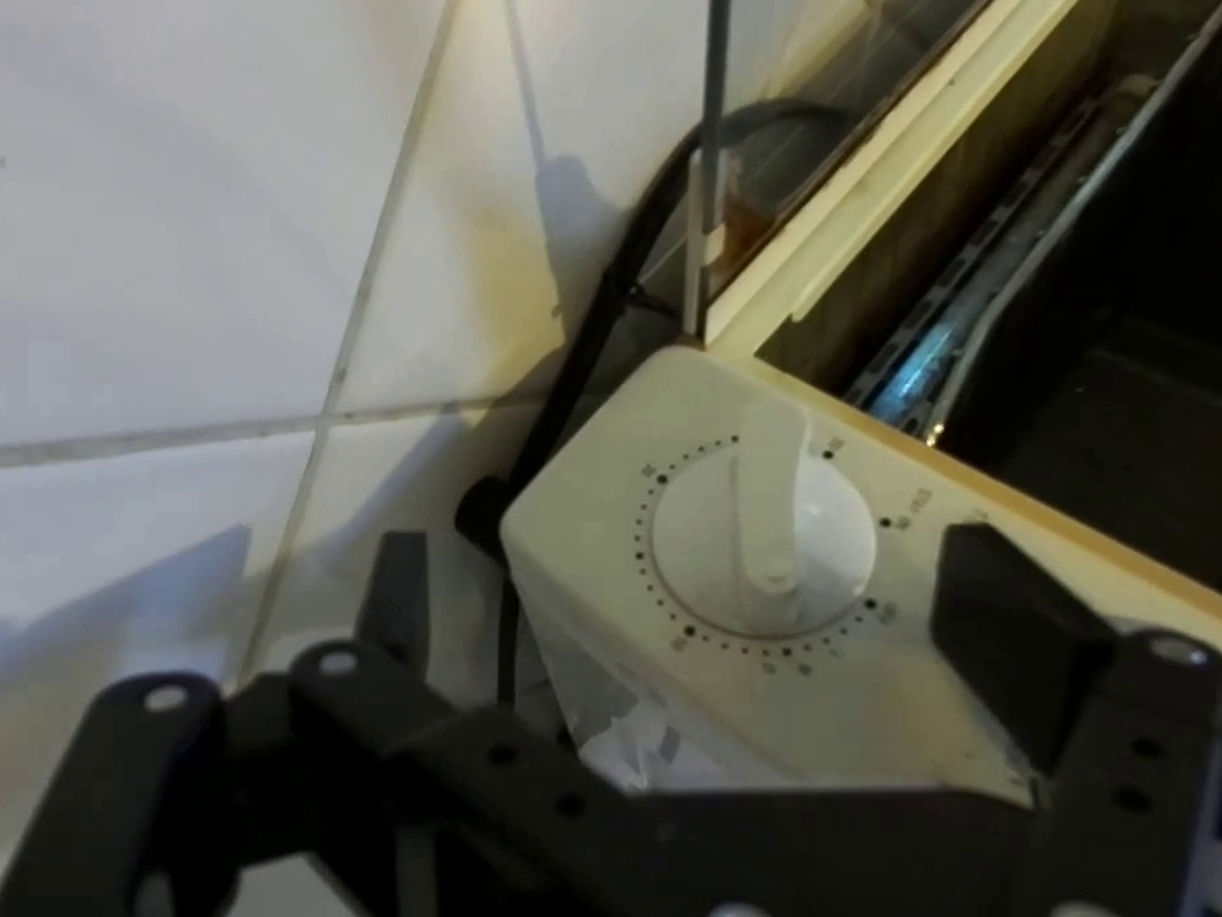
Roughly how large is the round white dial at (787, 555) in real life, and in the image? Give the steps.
True span ≈ 3.8 cm
Edge pixels: (697, 460), (840, 611)
Span in the image = √((840 - 697)² + (611 - 460)²) = 208 px
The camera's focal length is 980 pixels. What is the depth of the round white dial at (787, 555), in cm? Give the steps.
Distance = focal length × true span / span in the image = 980 × 3.8 / 208 = 17.9 cm
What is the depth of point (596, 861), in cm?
7.7
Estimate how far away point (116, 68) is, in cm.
11.0
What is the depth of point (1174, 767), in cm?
8.9
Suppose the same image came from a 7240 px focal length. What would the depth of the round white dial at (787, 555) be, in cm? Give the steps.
Distance = focal length × true span / span in the image = 7240 × 3.8 / 208 = 132.3 cm
